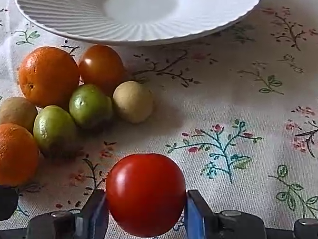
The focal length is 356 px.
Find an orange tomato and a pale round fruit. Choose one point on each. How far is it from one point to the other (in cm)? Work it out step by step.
Orange tomato: at (102, 67), depth ≈ 22.6 cm
Pale round fruit: at (133, 102), depth ≈ 21.3 cm
Gap in the image plane ≈ 3.1 cm
Depth gap = 22.6 − 21.3 = 1.3 cm
Distance = √(gap in the image plane² + depth gap²) = √(3.1² + 1.3²) = 3.4 cm
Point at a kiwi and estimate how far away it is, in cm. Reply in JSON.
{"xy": [17, 113], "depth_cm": 20.8}
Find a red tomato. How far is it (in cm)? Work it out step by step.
Pixel: (146, 194)
Opposite edges: (145, 154), (147, 237)
Span in the image = √((147 − 145)² + (237 − 154)²) = 83 px
Physical span ≈ 3.3 cm
Distance = focal length × physical span ÷ span in the image = 356 × 3.3 ÷ 83 = 14.2 cm
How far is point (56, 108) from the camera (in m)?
0.208
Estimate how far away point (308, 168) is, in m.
0.196
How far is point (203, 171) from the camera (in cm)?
19.8
